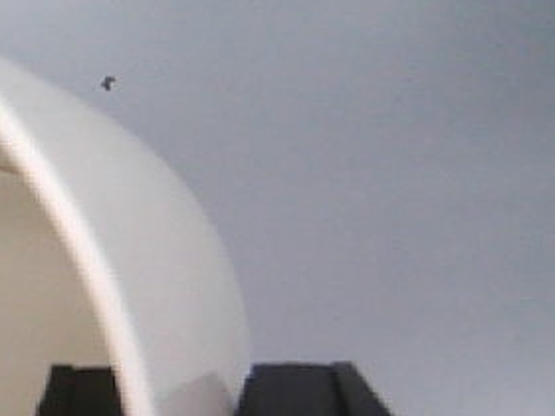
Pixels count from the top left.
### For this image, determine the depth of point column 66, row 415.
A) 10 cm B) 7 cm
A) 10 cm

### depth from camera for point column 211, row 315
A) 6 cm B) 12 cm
B) 12 cm

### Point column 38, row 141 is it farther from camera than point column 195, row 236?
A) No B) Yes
A) No

